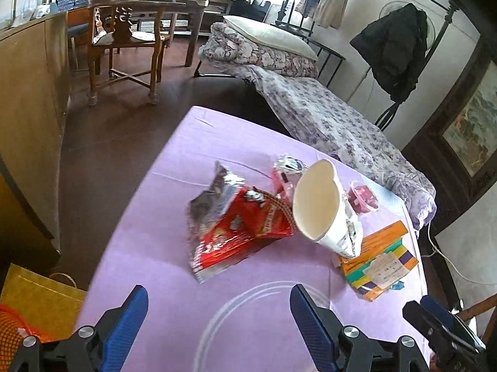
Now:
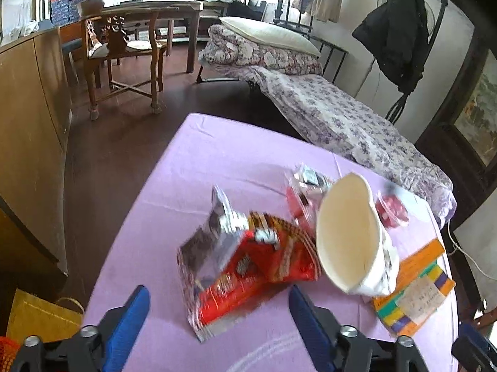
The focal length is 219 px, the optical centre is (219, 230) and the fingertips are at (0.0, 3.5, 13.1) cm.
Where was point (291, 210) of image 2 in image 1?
[274, 187]
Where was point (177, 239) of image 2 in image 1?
[183, 203]
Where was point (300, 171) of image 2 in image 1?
[284, 158]
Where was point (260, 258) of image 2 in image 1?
[249, 217]
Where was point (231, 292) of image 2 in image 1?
[225, 244]
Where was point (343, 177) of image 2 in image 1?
[316, 162]
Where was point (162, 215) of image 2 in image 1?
[170, 184]
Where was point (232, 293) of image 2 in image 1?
[226, 245]
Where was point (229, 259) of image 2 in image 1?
[224, 217]
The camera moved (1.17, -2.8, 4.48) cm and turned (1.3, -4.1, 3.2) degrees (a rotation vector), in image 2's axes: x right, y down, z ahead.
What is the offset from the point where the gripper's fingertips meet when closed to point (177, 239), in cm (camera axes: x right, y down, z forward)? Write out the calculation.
Same point in image 1: (183, 203)
Lens distortion: small
With the camera's turn undone = (183, 203) rotated by (-1.3, 4.1, -3.2) degrees = (198, 210)
Shift in y = 210 - 239 = -29 px
Pixels from centre = 210 - 230 = -20 px
Depth = (focal length * move down - pixels from centre * move ahead) / shift = (219 * (-2.8) - (-20) * 4.48) / (-29) = (-613.2 - (-89.6)) / (-29) = -523.6 / (-29) = 18.1 cm
Right of the camera ≈ -3.6 cm
Down from the camera ≈ 0.7 cm
Offset = (right, down, depth) - fingertips = (-3.6, 0.7, 18.1) - (0.0, 3.5, 13.1) = (-3.6, -2.8, 5.0) cm
Between the fingers? no
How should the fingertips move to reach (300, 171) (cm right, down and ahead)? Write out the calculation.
Same point in image 1: (284, 158)
Lens distortion: too large to triangulate
Estimated depth ≈ 17.6 cm
Right of the camera ≈ 7.0 cm
Down from the camera ≈ -5.2 cm
Offset = (right, down, depth) - fingertips = (7.0, -5.2, 17.6) - (0.0, 3.5, 13.1) = (7.0, -8.7, 4.5) cm
Between the fingers? no
